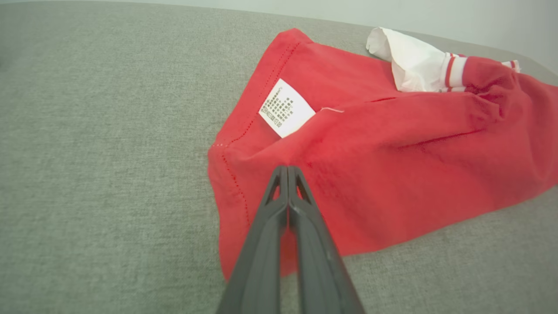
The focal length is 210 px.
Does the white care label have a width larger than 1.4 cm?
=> yep
